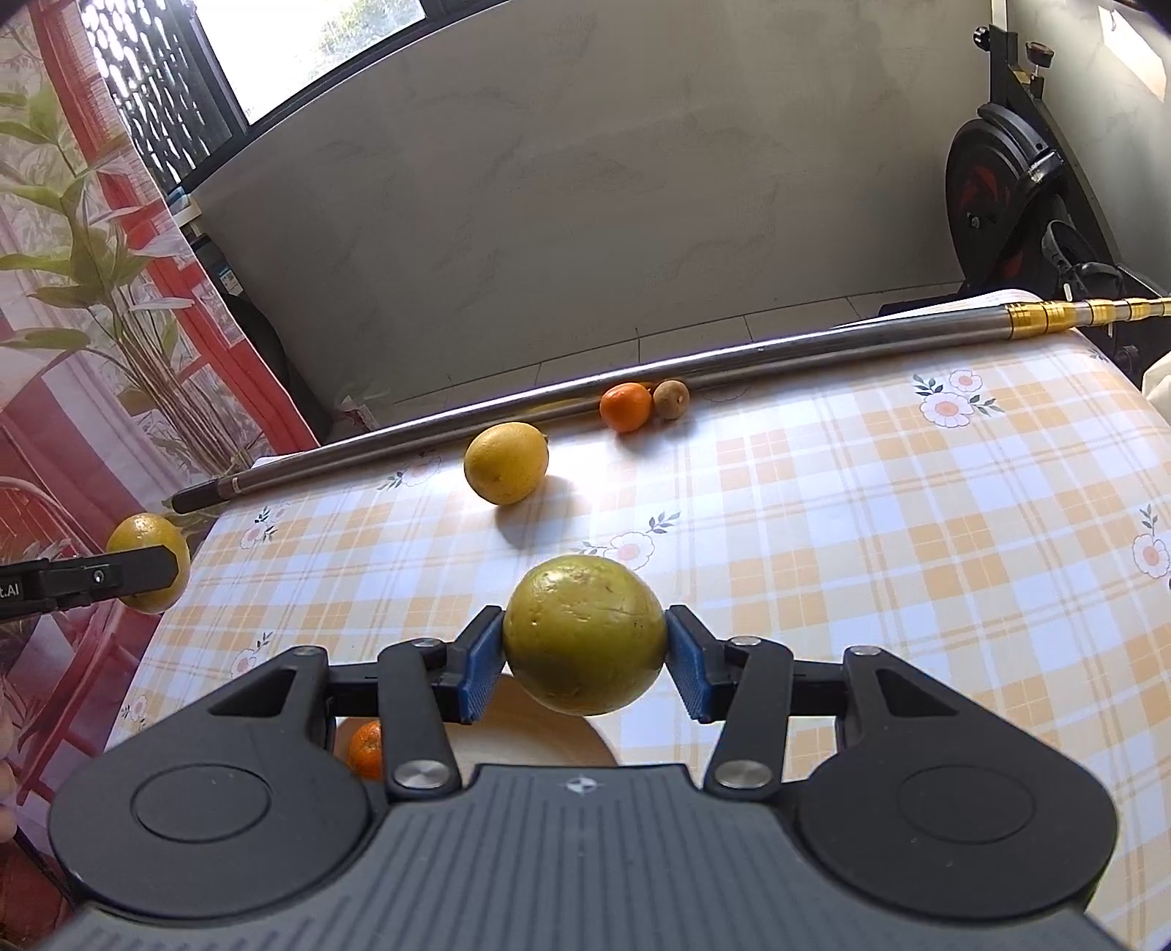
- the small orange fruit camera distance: 24.2 cm
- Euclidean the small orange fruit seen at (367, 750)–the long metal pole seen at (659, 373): 32.9 cm
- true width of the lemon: 6.2 cm
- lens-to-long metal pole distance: 41.4 cm
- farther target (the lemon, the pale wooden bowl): The lemon
